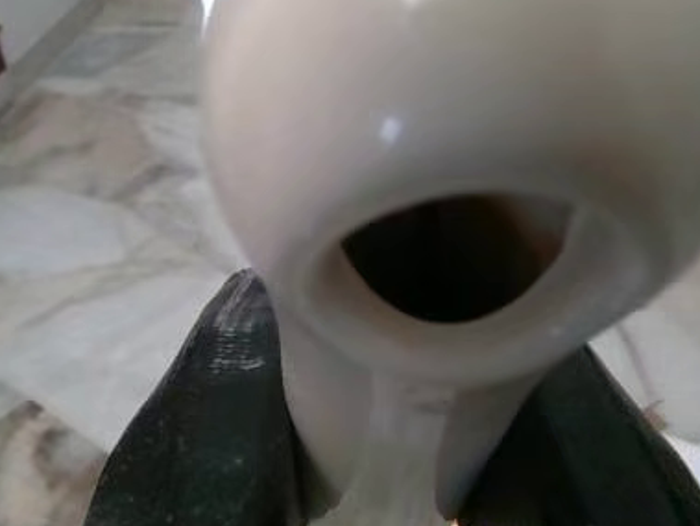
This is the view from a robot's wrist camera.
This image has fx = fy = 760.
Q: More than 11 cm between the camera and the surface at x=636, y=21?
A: No.
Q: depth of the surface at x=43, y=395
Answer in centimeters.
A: 103.3 cm.
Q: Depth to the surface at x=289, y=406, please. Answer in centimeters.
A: 6.7 cm.
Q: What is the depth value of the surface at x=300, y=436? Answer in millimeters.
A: 68 mm.
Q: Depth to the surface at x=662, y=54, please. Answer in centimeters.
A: 5.8 cm.
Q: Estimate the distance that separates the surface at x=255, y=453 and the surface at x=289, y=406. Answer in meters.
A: 0.006 m.
